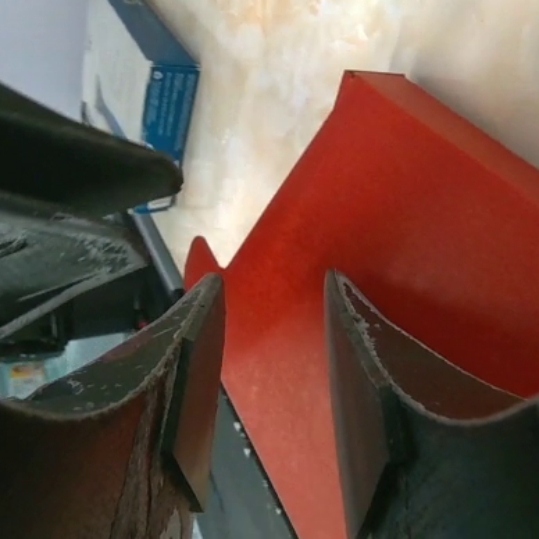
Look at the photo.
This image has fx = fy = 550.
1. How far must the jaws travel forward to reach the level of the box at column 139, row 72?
I'd say 8.2 inches.
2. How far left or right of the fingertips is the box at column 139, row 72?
3.6 inches to the left, roughly.
